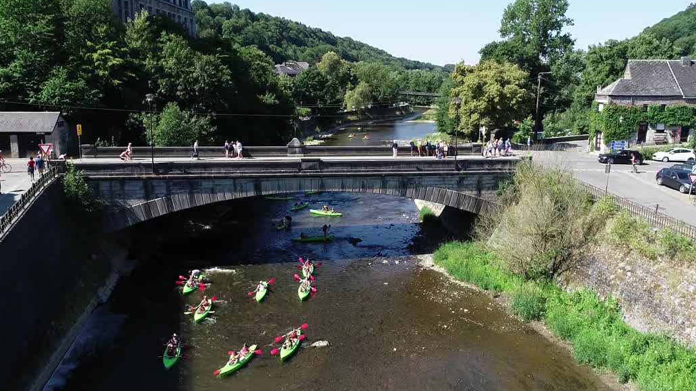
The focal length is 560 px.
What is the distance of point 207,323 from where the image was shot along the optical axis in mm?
25391

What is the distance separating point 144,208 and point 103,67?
2003 centimetres

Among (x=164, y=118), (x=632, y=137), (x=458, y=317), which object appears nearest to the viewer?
(x=458, y=317)

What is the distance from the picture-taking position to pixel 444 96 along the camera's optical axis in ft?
243

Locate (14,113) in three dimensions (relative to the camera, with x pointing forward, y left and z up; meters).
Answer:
(34.06, 20.08, 4.95)

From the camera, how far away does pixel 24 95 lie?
1609 inches

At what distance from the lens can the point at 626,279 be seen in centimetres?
2343

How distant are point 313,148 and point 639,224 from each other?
18.5 meters

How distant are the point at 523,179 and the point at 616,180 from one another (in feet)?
32.4

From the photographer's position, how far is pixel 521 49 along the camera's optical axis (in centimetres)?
6740

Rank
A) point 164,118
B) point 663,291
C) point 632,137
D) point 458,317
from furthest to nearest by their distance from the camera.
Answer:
1. point 632,137
2. point 164,118
3. point 458,317
4. point 663,291

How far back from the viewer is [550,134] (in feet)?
221

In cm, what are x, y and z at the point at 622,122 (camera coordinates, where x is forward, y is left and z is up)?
(5033, -2460, 657)

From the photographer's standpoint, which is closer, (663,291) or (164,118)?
(663,291)

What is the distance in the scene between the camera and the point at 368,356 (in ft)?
74.5

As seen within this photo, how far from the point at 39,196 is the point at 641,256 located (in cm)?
2576

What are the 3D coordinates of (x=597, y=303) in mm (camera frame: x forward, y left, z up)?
(24225, -10699, -4625)

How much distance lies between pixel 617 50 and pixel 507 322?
56.2 metres

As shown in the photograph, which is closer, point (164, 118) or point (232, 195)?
point (232, 195)

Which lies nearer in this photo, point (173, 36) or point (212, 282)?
point (212, 282)

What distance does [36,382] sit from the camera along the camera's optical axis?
19.4m

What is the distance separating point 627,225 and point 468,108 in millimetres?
33449

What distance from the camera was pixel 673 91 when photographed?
5118cm
